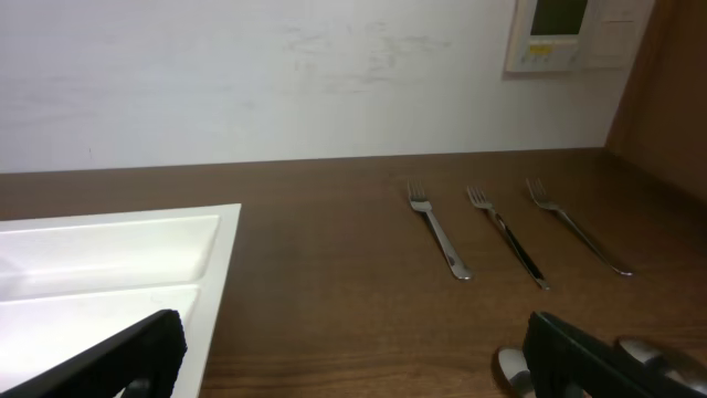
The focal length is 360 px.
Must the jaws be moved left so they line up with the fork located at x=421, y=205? nope
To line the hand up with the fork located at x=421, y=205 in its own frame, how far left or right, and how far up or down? 92 mm right, then 137 mm down
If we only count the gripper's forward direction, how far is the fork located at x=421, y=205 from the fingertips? approx. 362 mm
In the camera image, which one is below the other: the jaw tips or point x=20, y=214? the jaw tips
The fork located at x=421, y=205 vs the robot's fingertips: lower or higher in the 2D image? higher
